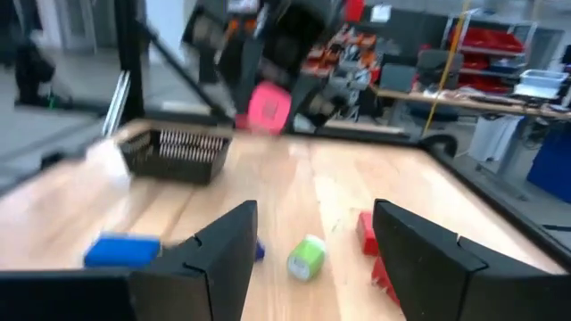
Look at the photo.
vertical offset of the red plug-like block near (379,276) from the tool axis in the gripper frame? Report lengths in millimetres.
down 160
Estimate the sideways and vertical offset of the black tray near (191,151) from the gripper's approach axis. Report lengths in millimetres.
left 184; down 107
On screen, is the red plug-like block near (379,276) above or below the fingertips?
below
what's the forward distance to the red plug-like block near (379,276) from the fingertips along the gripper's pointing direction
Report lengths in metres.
0.142
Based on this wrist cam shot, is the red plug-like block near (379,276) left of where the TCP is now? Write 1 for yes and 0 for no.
0
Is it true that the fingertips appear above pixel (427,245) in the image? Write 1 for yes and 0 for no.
1
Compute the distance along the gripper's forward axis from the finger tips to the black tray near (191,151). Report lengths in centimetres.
39.6
